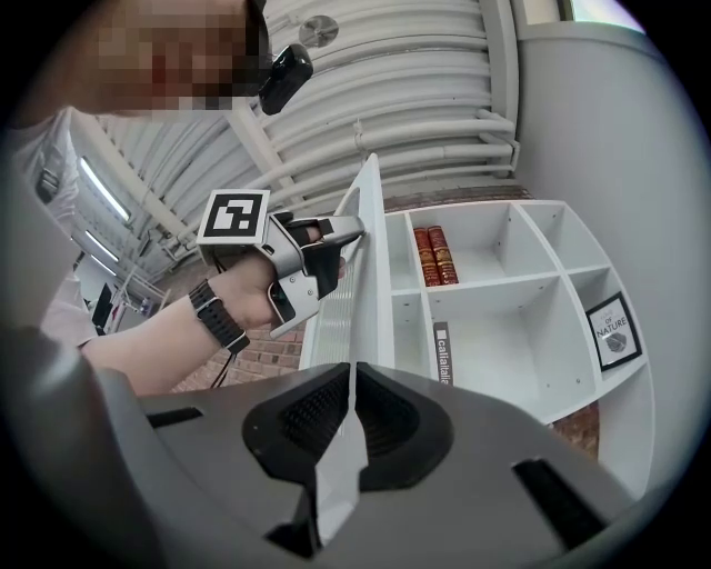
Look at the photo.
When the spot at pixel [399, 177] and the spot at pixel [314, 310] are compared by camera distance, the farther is the spot at pixel [399, 177].
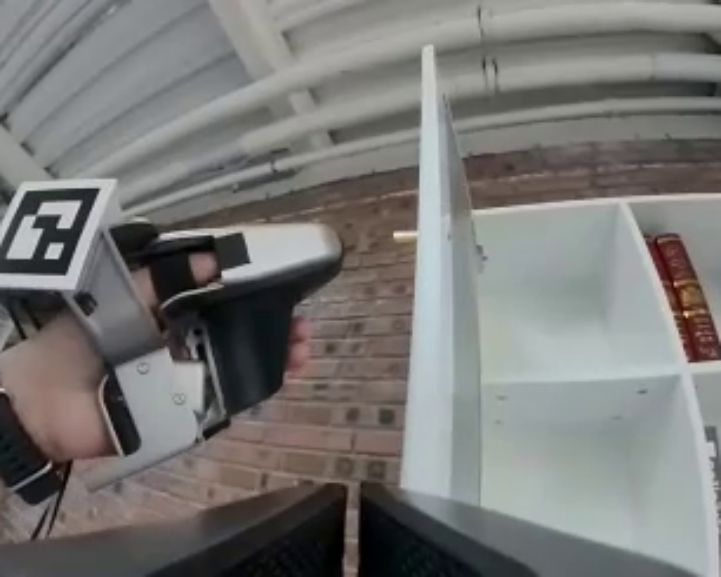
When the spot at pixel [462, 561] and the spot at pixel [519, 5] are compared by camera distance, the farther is the spot at pixel [519, 5].
